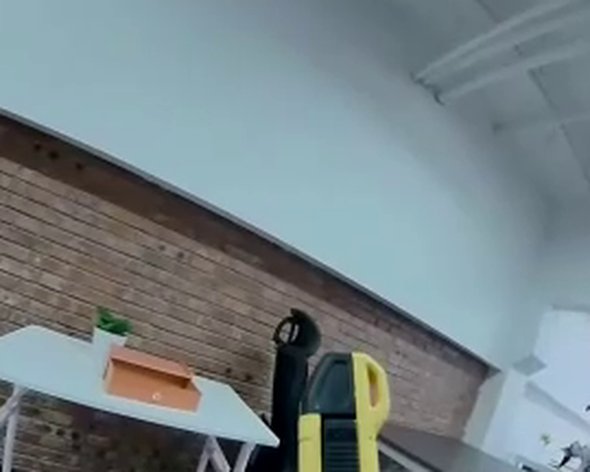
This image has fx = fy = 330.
(1) How far is the spot at pixel (453, 339) from where the picture was taken?
Solution: The spot at pixel (453, 339) sits 2.02m from the camera.
(2) Depth comparison between the spot at pixel (261, 451) and the spot at pixel (237, 363): which is farther?
Solution: Between the spot at pixel (261, 451) and the spot at pixel (237, 363), the object deeper in the scene is the spot at pixel (237, 363).
(3) How far is the spot at pixel (571, 346) from where the picture was taken?
Solution: Measured from the camera, the spot at pixel (571, 346) is 2.94m away.
(4) how far away is the spot at pixel (237, 363) from the spot at pixel (571, 346)
Solution: The segment joining the spot at pixel (571, 346) and the spot at pixel (237, 363) has a length of 3.87m.
(5) Which is nearer to us in this shot, the spot at pixel (125, 226) or the spot at pixel (527, 237)?
Solution: Looking at the spot at pixel (125, 226) and the spot at pixel (527, 237), the camera sits closer to the spot at pixel (125, 226).
(6) Distance of the spot at pixel (315, 75) from camera < 1m?
Solution: nope
